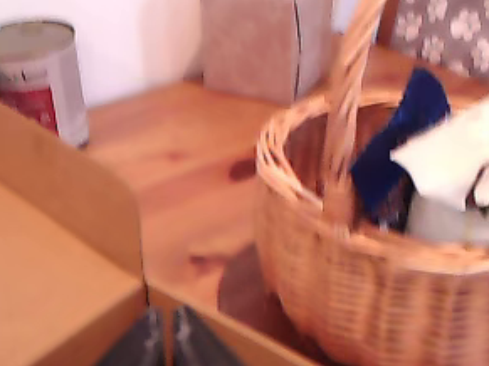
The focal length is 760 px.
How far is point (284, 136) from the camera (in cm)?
50.0
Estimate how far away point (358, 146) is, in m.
0.564
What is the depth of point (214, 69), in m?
0.843
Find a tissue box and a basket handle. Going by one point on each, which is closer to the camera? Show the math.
Tissue box: pixel (266, 32), depth ≈ 78.0 cm
Basket handle: pixel (348, 69), depth ≈ 39.7 cm
Comparison: 39.7 < 78.0
Closer to the camera: basket handle
